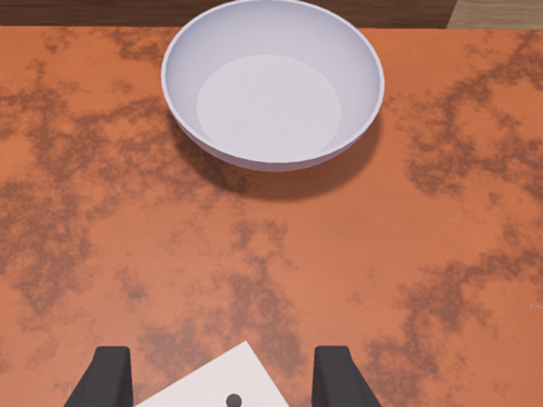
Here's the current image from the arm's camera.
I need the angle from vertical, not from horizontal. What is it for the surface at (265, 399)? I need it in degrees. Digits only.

90

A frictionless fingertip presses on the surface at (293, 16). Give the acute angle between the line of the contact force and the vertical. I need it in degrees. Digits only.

69

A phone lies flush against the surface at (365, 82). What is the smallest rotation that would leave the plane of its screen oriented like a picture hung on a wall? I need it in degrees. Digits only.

29

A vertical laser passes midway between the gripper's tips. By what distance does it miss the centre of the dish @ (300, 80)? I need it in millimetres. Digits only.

183

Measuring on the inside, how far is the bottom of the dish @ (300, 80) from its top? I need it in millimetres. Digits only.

26

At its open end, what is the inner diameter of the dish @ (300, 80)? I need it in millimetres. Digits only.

108

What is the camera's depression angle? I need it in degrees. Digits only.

58

